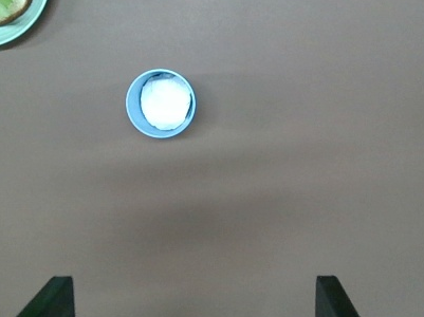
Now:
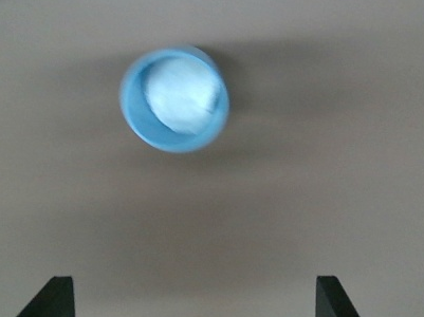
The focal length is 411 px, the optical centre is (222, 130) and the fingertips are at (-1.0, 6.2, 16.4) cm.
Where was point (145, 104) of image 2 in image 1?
[139, 110]
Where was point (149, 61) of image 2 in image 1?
[144, 79]
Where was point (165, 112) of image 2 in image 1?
[153, 116]
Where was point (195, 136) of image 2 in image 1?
[172, 131]
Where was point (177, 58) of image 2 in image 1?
[162, 78]
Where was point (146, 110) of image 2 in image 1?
[140, 113]
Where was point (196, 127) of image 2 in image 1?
[174, 127]
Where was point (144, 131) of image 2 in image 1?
[137, 125]
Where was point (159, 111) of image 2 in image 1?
[148, 114]
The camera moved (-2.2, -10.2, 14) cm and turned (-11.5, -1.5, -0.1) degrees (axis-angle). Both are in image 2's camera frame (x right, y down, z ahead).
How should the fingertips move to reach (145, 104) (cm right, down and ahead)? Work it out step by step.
Same point in image 1: (139, 110)
Lens distortion: small
Without the rotation = (139, 110) rotated by (11.5, 1.5, 0.1) degrees = (148, 26)
Disparity in y = 26 - 104 = -78 px
Pixels from centre = 26 - 130 = -104 px
Depth = (focal length * move down - pixels from centre * move ahead) / disparity = (411 * (-10.2) - (-104) * 14) / (-78) = (-4192.2 - (-1456)) / (-78) = -2736.2 / (-78) = 35.1 cm
Right of the camera = (x - centre x) * depth / focal length = (145 - 222) * 35.1 / 411 = -6.6 cm
Down from the camera = (y - centre y) * depth / focal length = (104 - 130) * 35.1 / 411 = -2.2 cm
Offset = (right, down, depth) - fingertips = (-6.6, -2.2, 35.1) - (-1.0, 6.2, 16.4) = (-5.6, -8.4, 18.7) cm
Between the fingers? no
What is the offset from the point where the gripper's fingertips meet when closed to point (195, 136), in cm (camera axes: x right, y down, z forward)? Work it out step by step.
Same point in image 1: (172, 131)
Lens distortion: small
Without the rotation = (172, 131) rotated by (11.5, 1.5, 0.1) degrees = (182, 47)
Disparity in y = 47 - 136 = -89 px
Pixels from centre = 47 - 130 = -83 px
Depth = (focal length * move down - pixels from centre * move ahead) / disparity = (411 * (-10.2) - (-83) * 14) / (-89) = (-4192.2 - (-1162)) / (-89) = -3030.2 / (-89) = 34.0 cm
Right of the camera = (x - centre x) * depth / focal length = (195 - 222) * 34.0 / 411 = -2.2 cm
Down from the camera = (y - centre y) * depth / focal length = (136 - 130) * 34.0 / 411 = 0.5 cm
Offset = (right, down, depth) - fingertips = (-2.2, 0.5, 34.0) - (-1.0, 6.2, 16.4) = (-1.2, -5.7, 17.6) cm
Between the fingers? no
